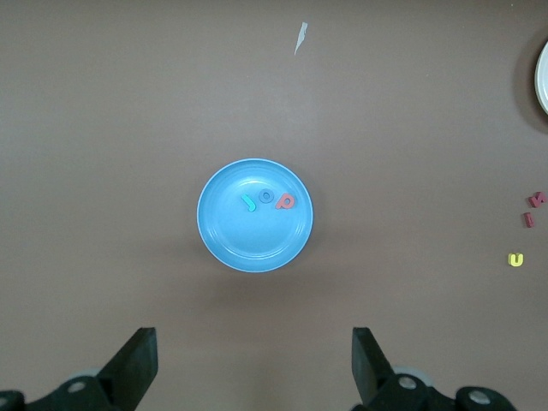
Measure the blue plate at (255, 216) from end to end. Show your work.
Physical size ≈ 19.7 cm
Endpoints: (197, 215), (312, 215)
Size in the image = 312 - 197 = 115 px
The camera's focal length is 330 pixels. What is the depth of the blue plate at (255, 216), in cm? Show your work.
Distance = focal length * physical size / size in the image = 330 * 19.7 / 115 = 56.5 cm
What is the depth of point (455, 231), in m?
0.609
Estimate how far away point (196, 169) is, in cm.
57.7
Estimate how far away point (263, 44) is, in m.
0.555
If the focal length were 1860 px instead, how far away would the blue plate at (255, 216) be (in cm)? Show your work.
Distance = focal length * physical size / size in the image = 1860 * 19.7 / 115 = 318.6 cm
